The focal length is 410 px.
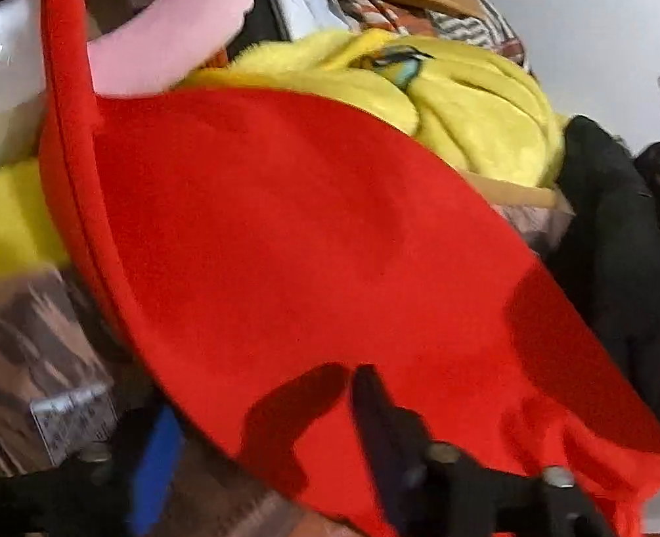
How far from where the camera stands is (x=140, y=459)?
0.229 feet

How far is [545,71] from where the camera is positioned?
1.168 meters

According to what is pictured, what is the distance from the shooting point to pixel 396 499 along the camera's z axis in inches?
2.94

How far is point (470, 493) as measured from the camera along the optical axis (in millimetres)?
66

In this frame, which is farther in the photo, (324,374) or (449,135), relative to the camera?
(449,135)

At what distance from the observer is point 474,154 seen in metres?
0.200

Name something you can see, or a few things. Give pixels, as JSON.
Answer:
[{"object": "red jacket", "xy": [303, 258]}]

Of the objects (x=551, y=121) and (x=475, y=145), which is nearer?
(x=475, y=145)

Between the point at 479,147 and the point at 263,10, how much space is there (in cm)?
17.2

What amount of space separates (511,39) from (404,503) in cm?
94.3

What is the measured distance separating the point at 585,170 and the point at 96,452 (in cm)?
33.8

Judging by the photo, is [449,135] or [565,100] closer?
[449,135]

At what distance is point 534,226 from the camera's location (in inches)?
8.66

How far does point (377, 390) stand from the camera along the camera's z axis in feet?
0.344

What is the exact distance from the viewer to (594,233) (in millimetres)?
239

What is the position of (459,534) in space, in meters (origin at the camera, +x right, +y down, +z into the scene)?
(0.024, 0.044, 0.055)

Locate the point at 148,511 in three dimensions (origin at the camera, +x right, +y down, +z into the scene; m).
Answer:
(-0.035, 0.050, 0.065)

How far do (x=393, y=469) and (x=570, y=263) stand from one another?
0.746 feet
